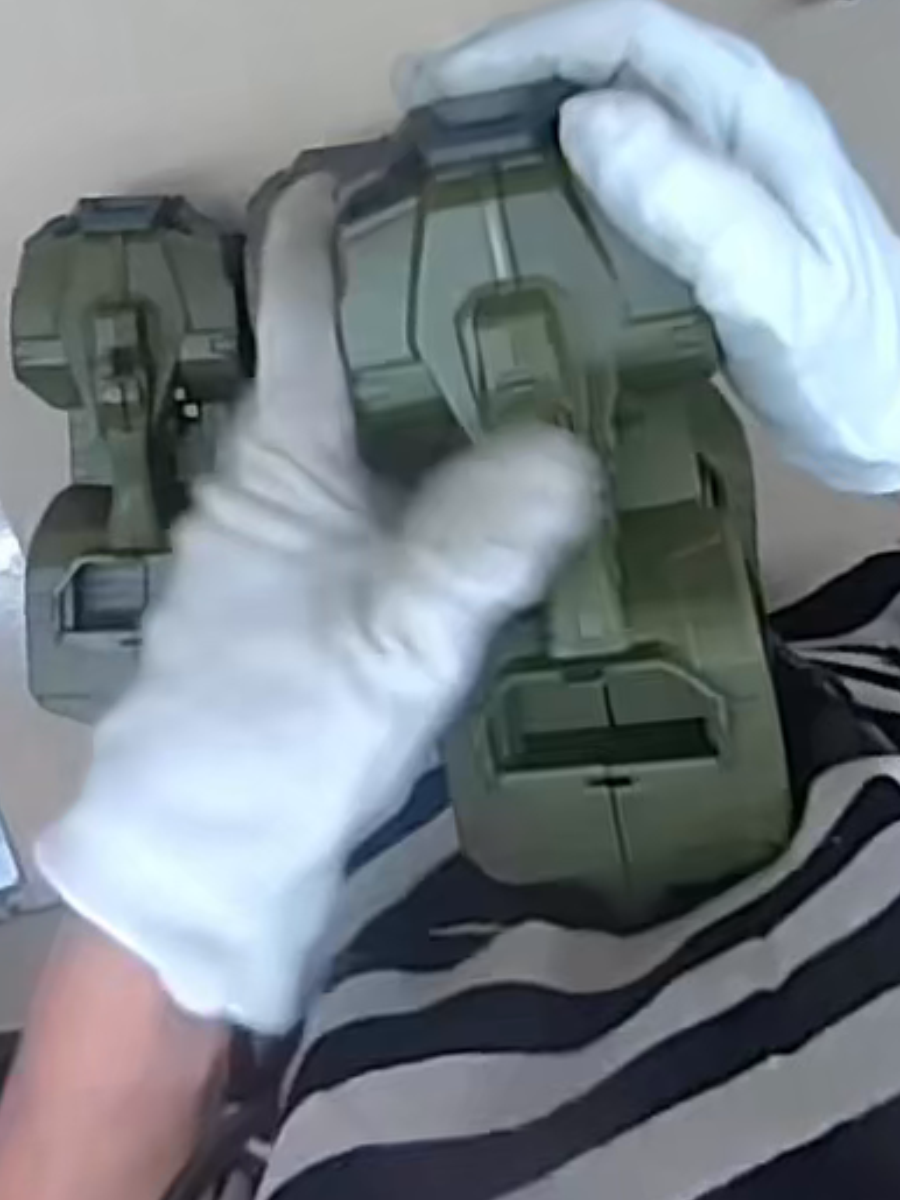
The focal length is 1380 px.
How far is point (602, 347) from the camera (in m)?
0.294
